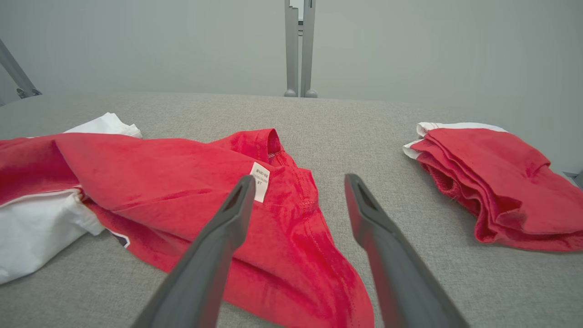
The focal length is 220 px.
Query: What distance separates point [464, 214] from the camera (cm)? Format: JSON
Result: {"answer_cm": 22.7}
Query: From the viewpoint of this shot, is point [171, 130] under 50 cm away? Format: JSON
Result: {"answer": true}
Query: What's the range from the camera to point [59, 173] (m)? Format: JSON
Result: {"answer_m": 0.198}
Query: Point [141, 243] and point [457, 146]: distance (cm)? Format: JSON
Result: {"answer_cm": 32.7}
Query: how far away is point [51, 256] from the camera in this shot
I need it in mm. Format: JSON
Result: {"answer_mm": 192}
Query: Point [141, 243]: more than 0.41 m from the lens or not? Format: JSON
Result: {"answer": false}
